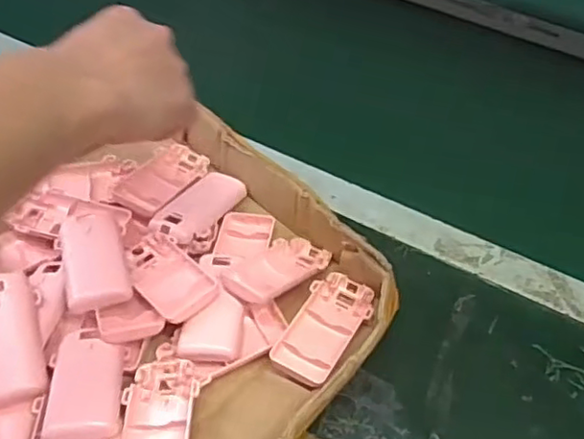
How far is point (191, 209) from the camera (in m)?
0.53
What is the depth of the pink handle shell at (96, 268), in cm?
47.3
